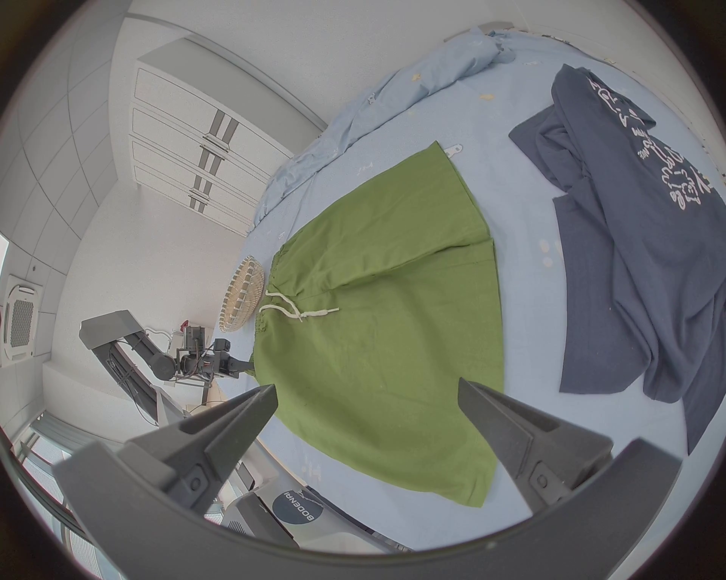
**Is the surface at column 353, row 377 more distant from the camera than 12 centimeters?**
Yes

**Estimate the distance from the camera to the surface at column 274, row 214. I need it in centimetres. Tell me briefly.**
Its depth is about 91.3 centimeters.

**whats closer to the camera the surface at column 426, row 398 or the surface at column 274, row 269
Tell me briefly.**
Should be the surface at column 426, row 398.

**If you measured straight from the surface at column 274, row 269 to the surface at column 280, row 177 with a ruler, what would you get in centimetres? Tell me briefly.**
My estimate is 68.5 centimeters.

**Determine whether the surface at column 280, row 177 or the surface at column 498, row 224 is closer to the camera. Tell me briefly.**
The surface at column 498, row 224, I think.

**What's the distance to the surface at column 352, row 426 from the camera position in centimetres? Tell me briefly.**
Maybe 20.3 centimeters.

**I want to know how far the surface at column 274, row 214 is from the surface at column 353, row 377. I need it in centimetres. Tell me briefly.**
Just about 94.6 centimeters.

